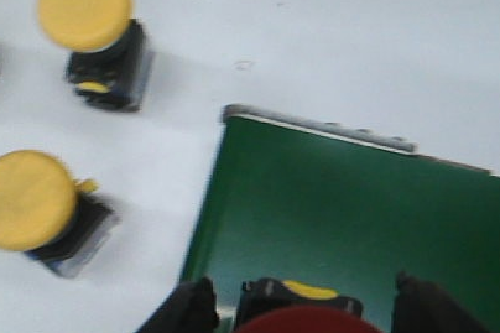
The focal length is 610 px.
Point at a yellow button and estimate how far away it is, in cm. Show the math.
Position in the image: (84, 6)
Opposite edges: (38, 7), (131, 7)
Apparent size = 131 - 38 = 93 px
True size: about 3.6 cm
Depth = focal length * true size / apparent size = 610 * 3.6 / 93 = 23.6 cm
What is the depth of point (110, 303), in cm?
29.1
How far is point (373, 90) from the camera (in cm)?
32.7
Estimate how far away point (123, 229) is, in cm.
30.0
